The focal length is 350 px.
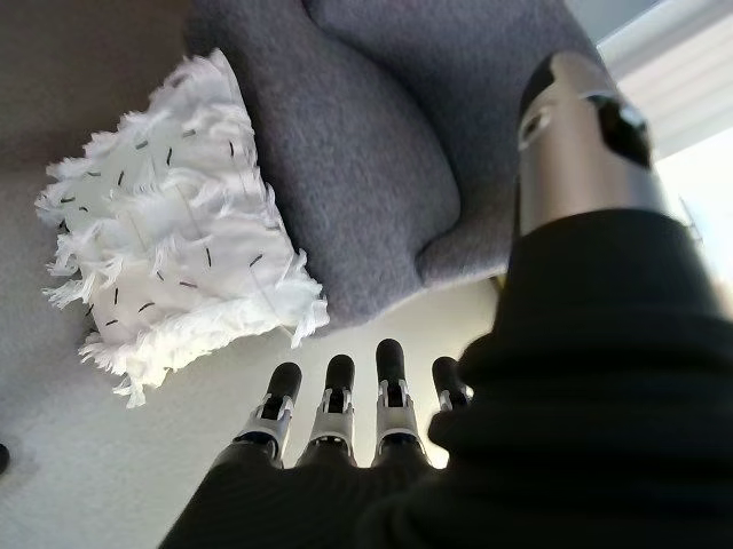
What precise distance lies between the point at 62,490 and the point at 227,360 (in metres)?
0.310

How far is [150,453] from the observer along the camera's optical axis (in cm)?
60.9

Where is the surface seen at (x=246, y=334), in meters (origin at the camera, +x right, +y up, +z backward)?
(-0.173, -0.083, -0.526)

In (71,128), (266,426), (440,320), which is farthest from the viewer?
(440,320)

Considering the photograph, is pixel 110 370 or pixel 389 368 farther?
pixel 110 370

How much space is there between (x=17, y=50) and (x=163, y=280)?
0.651 metres

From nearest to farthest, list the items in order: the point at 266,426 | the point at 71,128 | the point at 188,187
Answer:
1. the point at 266,426
2. the point at 188,187
3. the point at 71,128

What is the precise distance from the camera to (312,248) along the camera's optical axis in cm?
54.5

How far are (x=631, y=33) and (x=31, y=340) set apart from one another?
5.378 ft

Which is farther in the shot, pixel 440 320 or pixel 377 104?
pixel 440 320

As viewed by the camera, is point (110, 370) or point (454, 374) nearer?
point (454, 374)

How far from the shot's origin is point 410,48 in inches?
33.31

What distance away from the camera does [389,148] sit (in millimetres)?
724

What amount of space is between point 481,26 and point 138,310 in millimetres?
933

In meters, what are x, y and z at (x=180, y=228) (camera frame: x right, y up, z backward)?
(-0.243, 0.068, -0.473)

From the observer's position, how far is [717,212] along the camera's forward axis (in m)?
1.548

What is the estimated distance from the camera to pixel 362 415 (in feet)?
3.153

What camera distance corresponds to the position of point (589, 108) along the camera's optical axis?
0.185ft

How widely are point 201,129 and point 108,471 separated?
55.2 cm

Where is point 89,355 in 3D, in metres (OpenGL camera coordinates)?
(-0.453, -0.127, -0.589)

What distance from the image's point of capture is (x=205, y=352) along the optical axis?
0.581 meters

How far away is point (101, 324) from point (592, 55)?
1.187 m

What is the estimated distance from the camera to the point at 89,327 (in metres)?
0.613
